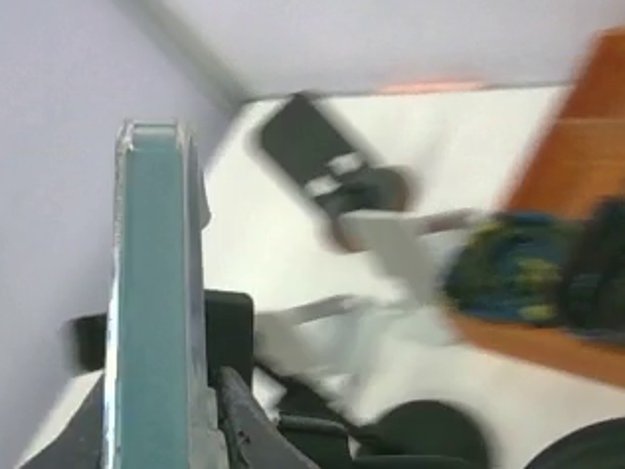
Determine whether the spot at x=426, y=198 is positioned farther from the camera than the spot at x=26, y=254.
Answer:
No
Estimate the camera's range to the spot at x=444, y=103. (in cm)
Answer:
Around 83.7 cm
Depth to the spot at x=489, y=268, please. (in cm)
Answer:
Around 61.6 cm
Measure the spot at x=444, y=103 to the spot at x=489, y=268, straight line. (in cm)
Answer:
Around 26.5 cm
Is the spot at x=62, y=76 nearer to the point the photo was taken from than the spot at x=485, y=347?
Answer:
No
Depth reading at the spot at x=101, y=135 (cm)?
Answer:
Around 98.4 cm
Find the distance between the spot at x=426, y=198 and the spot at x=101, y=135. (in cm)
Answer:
Around 41.3 cm
